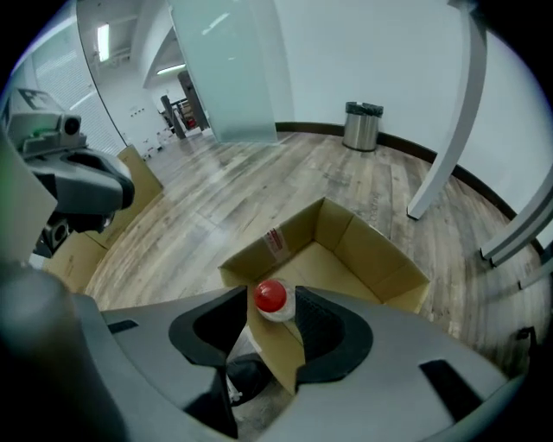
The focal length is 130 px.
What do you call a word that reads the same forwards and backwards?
A palindrome
Is the surface at (251, 173) further away from the camera than the surface at (265, 119)? Answer in JSON.
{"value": false}
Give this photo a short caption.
Gripper over an open cardboard box
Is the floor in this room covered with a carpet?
No, the floor has a wood-plank look.
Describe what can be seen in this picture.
A gripper with black fingers holds a white object with a red top above an open cardboard box, in a bright room with white walls, a frosted glass panel and a metal trash can.
Which lies at the greater depth: the surface at (329, 110) or the surface at (255, 178)? Answer in JSON.
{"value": "surface at (329, 110)"}
